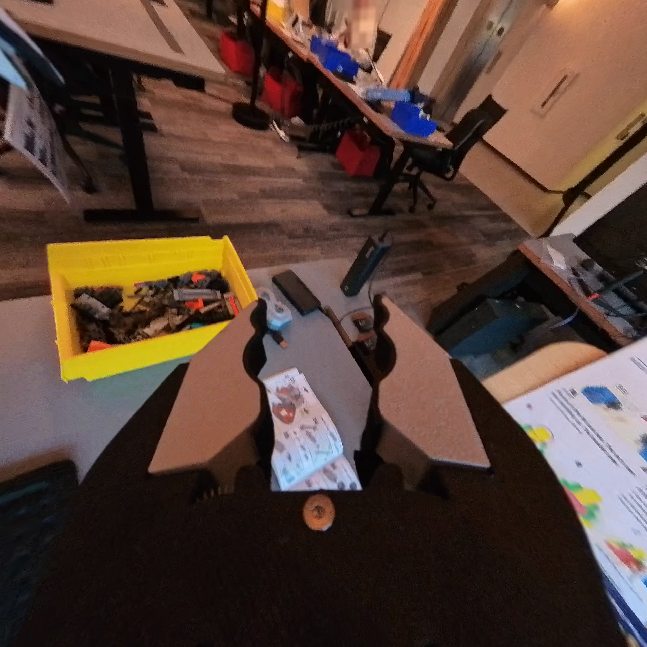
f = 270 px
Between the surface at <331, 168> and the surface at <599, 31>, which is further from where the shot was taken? the surface at <599, 31>
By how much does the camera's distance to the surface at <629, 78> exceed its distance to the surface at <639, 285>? 336.7 cm
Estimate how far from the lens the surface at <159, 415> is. 7.3 cm
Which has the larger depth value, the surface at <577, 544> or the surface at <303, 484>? the surface at <303, 484>
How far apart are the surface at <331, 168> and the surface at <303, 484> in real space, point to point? 302.2 cm
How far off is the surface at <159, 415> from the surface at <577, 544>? 9.5 cm
